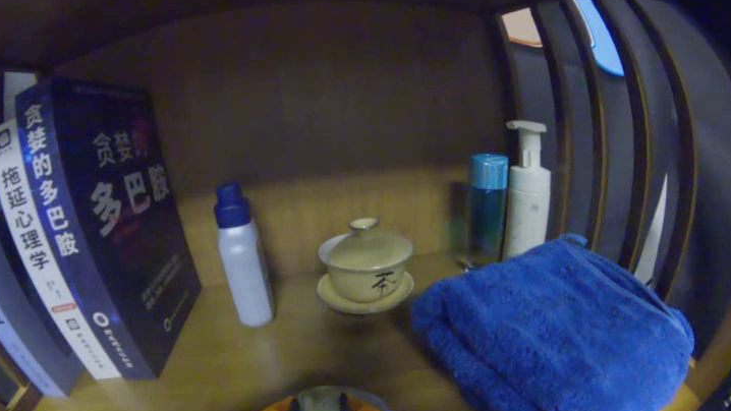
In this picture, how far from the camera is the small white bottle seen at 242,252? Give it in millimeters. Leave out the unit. 239
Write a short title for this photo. Shelf with everyday household items
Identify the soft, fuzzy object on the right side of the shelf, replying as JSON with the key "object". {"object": "towel"}
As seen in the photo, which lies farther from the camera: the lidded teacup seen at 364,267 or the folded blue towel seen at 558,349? lidded teacup
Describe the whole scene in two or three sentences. A wooden shelf compartment holds several upright books on the left, next to a white bottle with a dark blue cap. A lidded tea bowl on a saucer sits in the middle, with a blue-capped bottle and a white pump bottle farther right. A folded blue towel lies at the front right, beside a row of dark vertical slots.
